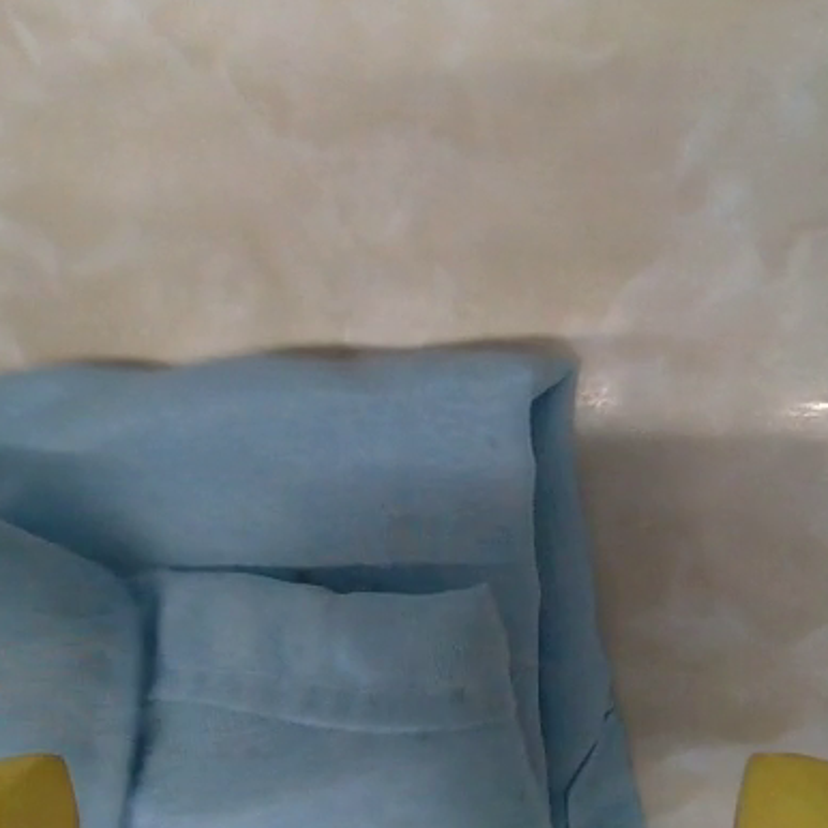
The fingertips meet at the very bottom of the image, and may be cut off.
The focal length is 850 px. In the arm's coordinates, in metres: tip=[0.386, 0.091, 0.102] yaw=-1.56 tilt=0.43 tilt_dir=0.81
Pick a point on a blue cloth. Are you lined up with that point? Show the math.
Blue cloth: at (279, 593)
Going straight down, the gripper lands at: (499, 643)
Gap right in the image ≈ -0.042 m
Gap up in the image ≈ 0.004 m
Image right, in the arm's axes = (cos(yaw), sin(yaw)) = (cos(-1.56), sin(-1.56)) = (0.011, -1.000)
Image up, in the arm's axes = (-sin(yaw), cos(yaw)) = (1.000, 0.011)
Move = gap right * image right + gap up * image up = -0.042 * (0.011, -1.000) + 0.004 * (1.000, 0.011) = (0.004, 0.042) m
Target = tip + move = (0.386, 0.091) + (0.004, 0.042) = (0.390, 0.133) m
Distance to move = sqrt(0.004^2 + 0.042^2) = 0.042 m
Lined up (within 0.02 m)? 0.042 >= 0.02, so no
